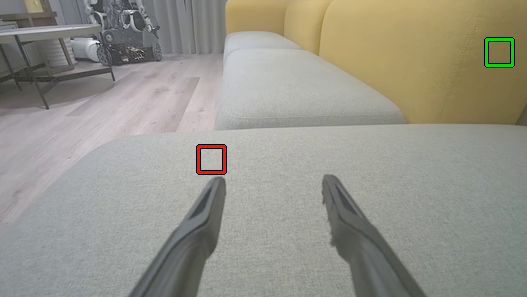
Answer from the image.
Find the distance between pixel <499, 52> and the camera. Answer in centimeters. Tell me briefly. 56.8 cm from the camera.
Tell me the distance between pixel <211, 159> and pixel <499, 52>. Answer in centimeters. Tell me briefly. Somewhere around 73.0 cm.
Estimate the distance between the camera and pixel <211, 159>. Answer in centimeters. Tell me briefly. Somewhere near 38.7 cm.
